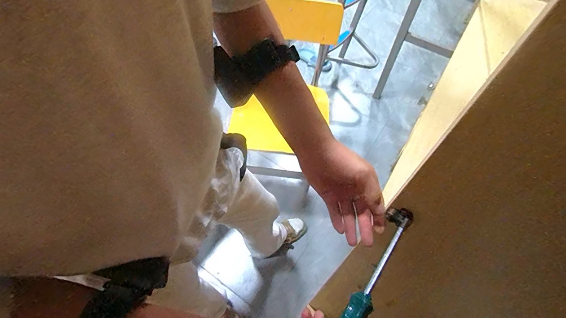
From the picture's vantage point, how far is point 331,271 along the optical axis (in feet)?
3.776

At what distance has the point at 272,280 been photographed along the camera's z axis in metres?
1.146

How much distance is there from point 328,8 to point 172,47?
3.118 feet

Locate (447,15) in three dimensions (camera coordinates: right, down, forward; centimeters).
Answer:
(118.4, -103.5, 207.7)

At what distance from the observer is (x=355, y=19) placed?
169.8cm

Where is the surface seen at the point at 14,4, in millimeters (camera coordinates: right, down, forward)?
(-123, -71, 131)

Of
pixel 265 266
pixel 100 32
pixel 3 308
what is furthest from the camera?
pixel 265 266

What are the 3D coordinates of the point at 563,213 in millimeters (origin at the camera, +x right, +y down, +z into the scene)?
(386, 75, 397)

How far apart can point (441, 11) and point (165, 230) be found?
2529 millimetres

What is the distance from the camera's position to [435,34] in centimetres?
209.3

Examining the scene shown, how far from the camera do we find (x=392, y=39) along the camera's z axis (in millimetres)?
1970

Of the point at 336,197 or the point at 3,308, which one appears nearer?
the point at 3,308

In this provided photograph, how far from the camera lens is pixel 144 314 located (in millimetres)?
278

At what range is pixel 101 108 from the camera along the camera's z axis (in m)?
0.183

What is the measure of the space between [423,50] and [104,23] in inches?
78.31

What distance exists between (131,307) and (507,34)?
45.46 inches

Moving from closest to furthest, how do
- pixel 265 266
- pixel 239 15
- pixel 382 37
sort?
pixel 239 15 < pixel 265 266 < pixel 382 37

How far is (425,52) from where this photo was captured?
1.787 metres

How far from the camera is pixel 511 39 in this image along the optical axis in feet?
2.836

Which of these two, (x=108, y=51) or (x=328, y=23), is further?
(x=328, y=23)

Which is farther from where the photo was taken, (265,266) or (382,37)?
(382,37)

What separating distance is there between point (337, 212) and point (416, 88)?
1628 millimetres

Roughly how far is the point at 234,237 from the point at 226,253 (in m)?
0.075
